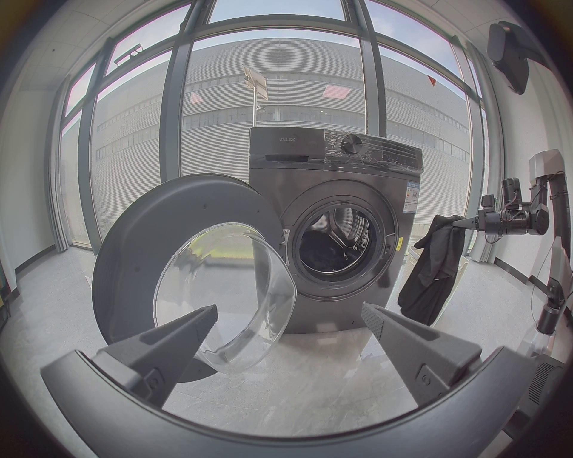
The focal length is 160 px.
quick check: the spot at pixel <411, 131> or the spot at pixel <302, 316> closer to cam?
The spot at pixel <302, 316> is the nearer one.
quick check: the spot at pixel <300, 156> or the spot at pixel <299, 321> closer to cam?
The spot at pixel <300, 156> is the nearer one.
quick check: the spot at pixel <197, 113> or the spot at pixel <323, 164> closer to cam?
The spot at pixel <323, 164> is the nearer one.
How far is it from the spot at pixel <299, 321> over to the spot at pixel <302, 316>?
Roughly 36 mm in a straight line.
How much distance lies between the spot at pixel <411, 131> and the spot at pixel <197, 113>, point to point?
It comes to 1687 mm.
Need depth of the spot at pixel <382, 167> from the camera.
419 mm from the camera.
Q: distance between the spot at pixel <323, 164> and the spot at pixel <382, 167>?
My estimate is 194 mm.
